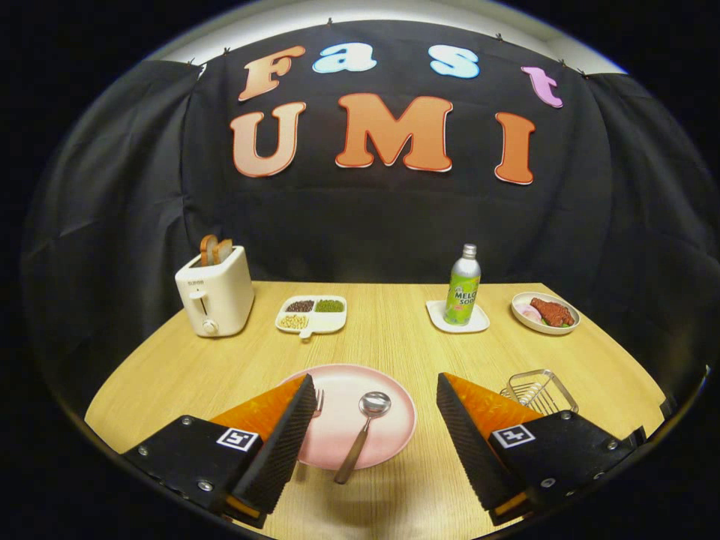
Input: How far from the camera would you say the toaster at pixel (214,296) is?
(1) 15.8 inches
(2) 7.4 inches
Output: (1) 15.8 inches
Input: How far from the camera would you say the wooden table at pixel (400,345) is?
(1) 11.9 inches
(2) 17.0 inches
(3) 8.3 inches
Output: (2) 17.0 inches
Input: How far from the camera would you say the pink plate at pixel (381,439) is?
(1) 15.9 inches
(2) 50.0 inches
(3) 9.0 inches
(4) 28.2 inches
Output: (3) 9.0 inches
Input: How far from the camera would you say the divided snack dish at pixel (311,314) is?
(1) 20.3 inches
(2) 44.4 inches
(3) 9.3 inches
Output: (1) 20.3 inches
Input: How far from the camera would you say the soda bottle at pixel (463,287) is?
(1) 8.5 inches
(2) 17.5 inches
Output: (2) 17.5 inches
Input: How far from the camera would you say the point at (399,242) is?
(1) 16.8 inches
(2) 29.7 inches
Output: (2) 29.7 inches
